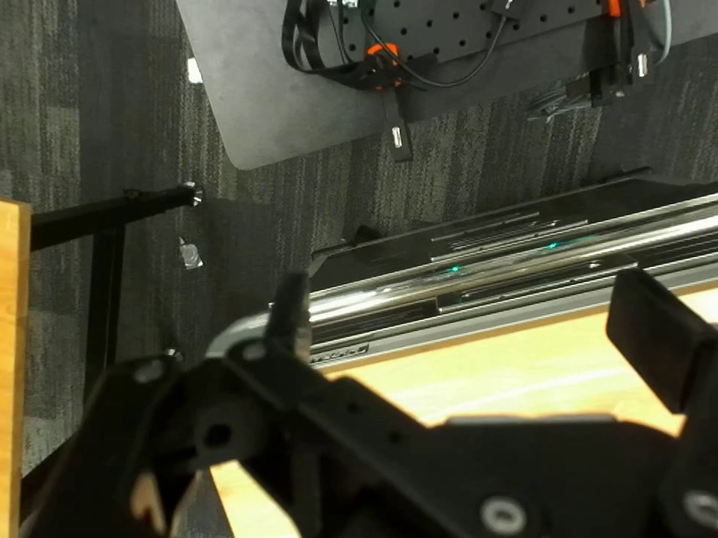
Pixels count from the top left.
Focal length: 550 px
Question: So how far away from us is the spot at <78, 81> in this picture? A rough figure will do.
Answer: Around 1.4 m

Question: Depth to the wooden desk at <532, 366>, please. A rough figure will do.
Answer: Around 0.5 m

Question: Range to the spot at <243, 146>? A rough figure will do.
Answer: Around 0.6 m

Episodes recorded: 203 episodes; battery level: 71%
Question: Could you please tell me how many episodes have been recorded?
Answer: 203 episodes have been recorded.

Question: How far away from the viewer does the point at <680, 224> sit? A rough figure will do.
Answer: Around 0.5 m

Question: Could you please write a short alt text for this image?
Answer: A black robotic gripper is seen above wooden surfaces, dark equipment and a grey carpeted floor.

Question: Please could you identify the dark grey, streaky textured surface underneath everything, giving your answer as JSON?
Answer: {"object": "carpeted floor"}

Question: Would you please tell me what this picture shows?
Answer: The picture looks down past a black gripper at light wooden surfaces, a long piece of equipment with shiny metal edges, a dark grey panel with cables, and a patterned carpet.

